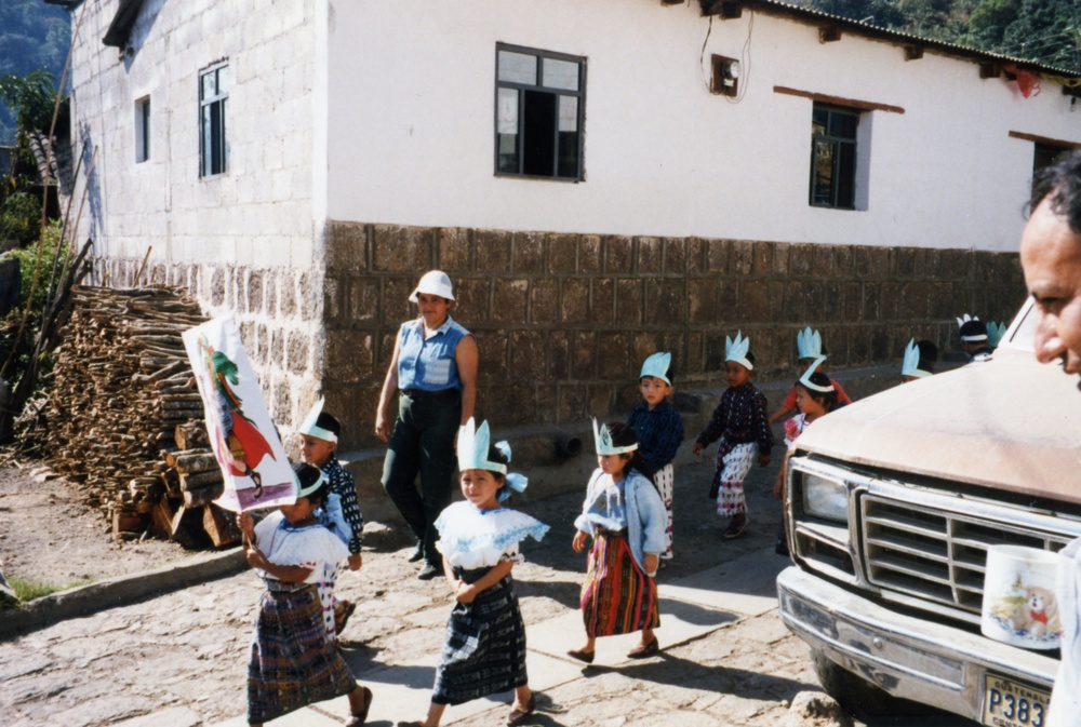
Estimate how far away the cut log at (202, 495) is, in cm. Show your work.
Opposite edges: (183, 500), (223, 491)
Real size ≈ 30.9 cm
Apparent size = √((223 − 183)² + (500 − 491)²) = 41 px
Focal length ≈ 990 px
Distance from the camera = focal length × real size ÷ apparent size = 990 × 30.9 ÷ 41 = 746.1 cm
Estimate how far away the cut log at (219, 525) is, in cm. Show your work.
Opposite edges: (213, 502), (213, 547)
Real size ≈ 32.6 cm
Apparent size = 547 − 502 = 45 px
Distance from the camera = focal length × real size ÷ apparent size = 990 × 32.6 ÷ 45 = 717.2 cm
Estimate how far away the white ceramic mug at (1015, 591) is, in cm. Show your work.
Opposite edges: (1020, 546), (1020, 647)
Real size ≈ 29.2 cm
Apparent size = 647 − 546 = 101 px
Distance from the camera = focal length × real size ÷ apparent size = 990 × 29.2 ÷ 101 = 286.2 cm
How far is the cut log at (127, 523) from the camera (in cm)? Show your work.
Opposite edges: (111, 524), (148, 524)
Real size ≈ 29.6 cm
Apparent size = 148 − 111 = 37 px
Distance from the camera = focal length × real size ÷ apparent size = 990 × 29.6 ÷ 37 = 792.0 cm
